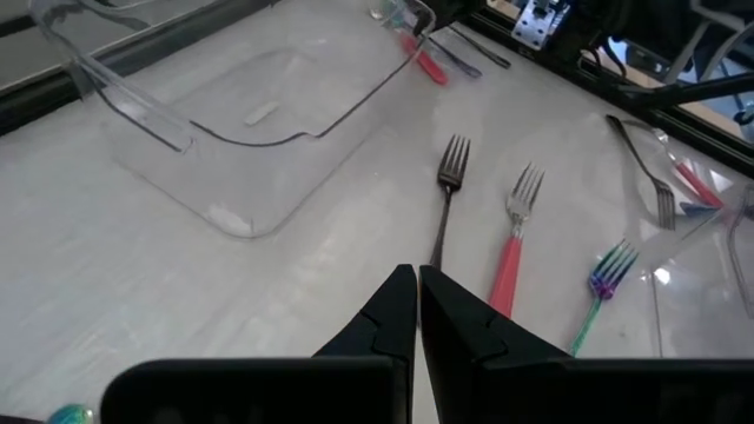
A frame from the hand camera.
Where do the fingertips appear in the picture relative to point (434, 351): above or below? above
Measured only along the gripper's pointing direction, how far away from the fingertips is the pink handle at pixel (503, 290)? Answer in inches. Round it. 8in
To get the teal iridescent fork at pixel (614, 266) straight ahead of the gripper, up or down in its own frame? down
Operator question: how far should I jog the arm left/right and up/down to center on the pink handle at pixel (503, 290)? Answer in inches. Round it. right: 4in and down: 5in
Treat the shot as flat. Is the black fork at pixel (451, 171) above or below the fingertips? above
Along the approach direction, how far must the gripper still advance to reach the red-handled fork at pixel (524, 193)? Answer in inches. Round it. 12in
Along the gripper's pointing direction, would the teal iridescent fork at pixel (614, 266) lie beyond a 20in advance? no
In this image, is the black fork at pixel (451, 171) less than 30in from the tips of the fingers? yes
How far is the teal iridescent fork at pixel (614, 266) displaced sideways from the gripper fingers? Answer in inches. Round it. right: 9in
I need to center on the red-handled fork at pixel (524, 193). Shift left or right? right
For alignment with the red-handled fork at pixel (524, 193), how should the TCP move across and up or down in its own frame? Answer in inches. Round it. right: 6in and down: 3in
